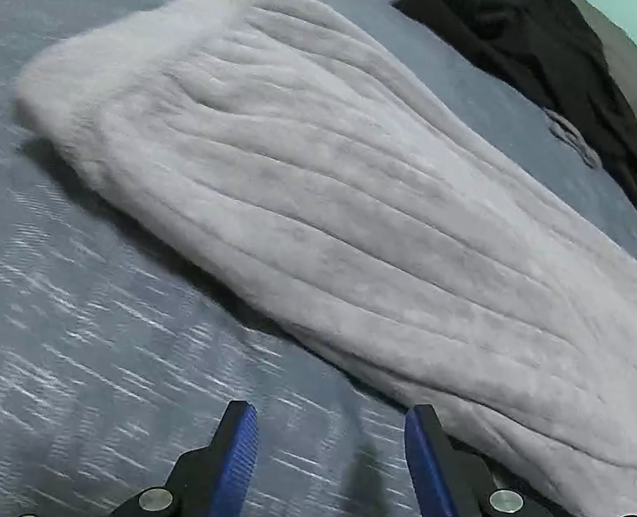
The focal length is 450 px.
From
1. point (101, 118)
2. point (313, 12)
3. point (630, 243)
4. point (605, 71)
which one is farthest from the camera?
point (605, 71)

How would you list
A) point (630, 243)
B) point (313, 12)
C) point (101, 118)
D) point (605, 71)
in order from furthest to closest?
point (605, 71) → point (630, 243) → point (313, 12) → point (101, 118)

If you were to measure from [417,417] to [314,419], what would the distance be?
0.04m

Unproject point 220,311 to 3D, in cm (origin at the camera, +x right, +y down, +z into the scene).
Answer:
(-3.3, 1.8, 15.0)

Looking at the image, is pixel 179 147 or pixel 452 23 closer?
pixel 179 147

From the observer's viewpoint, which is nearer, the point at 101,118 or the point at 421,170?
the point at 101,118

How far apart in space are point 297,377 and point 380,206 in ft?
0.21

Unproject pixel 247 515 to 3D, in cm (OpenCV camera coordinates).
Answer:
(-2.1, 7.4, 11.6)

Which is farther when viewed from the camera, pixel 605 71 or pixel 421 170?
pixel 605 71

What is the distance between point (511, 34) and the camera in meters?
0.52

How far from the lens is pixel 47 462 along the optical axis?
0.10m

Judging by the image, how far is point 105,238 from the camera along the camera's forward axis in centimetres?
14.6

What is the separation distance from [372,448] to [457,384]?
3.7cm

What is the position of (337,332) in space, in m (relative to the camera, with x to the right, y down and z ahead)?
(0.006, 0.024, 0.149)

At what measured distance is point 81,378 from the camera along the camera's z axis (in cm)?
11.6

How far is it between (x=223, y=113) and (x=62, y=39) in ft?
0.44

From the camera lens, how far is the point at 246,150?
154mm

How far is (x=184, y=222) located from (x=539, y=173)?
35.0 centimetres

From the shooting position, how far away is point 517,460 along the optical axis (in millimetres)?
150

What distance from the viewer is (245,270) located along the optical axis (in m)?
0.14

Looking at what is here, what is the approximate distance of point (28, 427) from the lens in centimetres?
10.0

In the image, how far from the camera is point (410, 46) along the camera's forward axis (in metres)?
0.43

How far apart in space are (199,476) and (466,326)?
0.11 meters
